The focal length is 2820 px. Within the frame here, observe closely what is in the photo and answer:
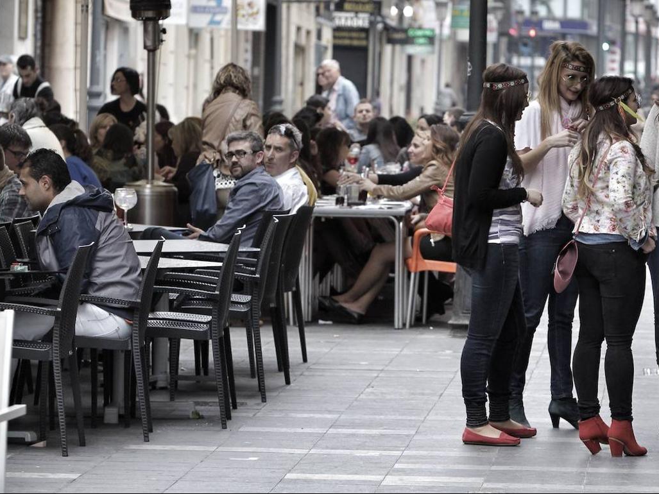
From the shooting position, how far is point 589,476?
12.2 meters

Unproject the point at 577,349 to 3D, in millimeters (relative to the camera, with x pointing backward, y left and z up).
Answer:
(-13336, -1174, -484)

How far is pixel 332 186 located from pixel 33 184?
37.1 feet

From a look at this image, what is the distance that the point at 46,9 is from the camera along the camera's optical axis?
43504 mm

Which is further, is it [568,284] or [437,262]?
[437,262]

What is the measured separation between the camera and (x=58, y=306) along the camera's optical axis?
42.5 feet

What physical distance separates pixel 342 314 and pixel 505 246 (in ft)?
33.8

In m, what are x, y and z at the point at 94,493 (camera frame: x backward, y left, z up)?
(-11.57, 0.96, -1.01)

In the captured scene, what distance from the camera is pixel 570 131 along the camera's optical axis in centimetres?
1369

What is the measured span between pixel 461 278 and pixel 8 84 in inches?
532

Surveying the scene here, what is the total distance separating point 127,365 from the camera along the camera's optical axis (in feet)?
48.7

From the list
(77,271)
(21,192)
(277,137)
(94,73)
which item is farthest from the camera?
(94,73)

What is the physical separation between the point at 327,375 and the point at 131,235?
1.95 meters

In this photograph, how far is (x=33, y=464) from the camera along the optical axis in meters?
12.7

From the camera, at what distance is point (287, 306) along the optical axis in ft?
74.7

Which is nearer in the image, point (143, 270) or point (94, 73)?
point (143, 270)

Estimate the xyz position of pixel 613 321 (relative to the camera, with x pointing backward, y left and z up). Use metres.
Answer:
(-12.93, -1.30, -0.34)

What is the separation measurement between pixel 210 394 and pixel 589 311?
409 centimetres

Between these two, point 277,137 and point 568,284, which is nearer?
point 568,284

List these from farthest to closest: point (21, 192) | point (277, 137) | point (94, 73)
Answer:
point (94, 73) > point (277, 137) > point (21, 192)

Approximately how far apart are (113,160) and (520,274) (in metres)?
9.84

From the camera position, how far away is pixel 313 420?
15015 mm

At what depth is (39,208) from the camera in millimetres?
14675
